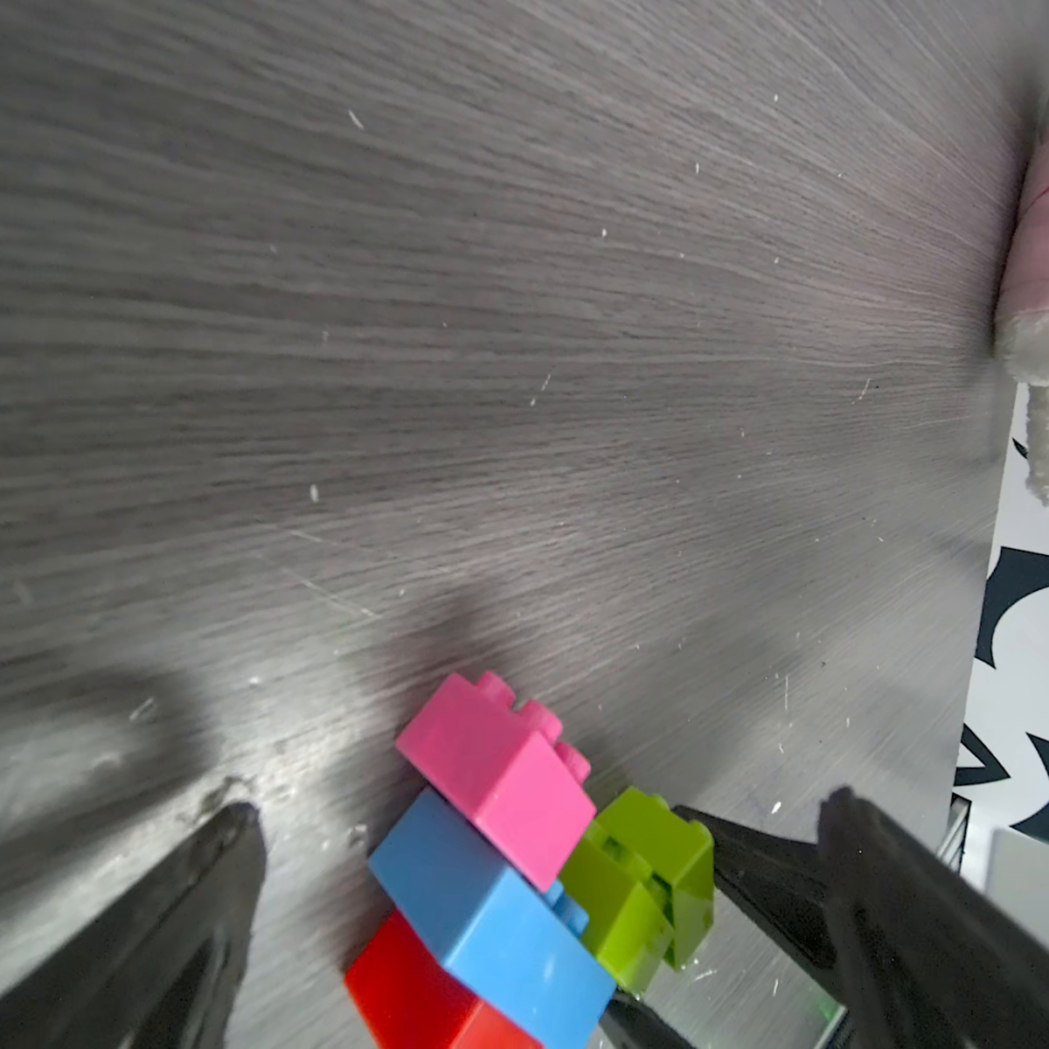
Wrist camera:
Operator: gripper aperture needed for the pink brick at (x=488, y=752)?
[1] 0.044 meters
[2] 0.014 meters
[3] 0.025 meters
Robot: [3]
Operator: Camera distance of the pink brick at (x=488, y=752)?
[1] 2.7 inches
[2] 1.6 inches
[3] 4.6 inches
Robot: [3]
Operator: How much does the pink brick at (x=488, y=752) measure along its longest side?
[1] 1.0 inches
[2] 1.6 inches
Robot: [2]
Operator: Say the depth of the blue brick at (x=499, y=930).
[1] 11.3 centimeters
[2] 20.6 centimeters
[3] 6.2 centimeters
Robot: [1]
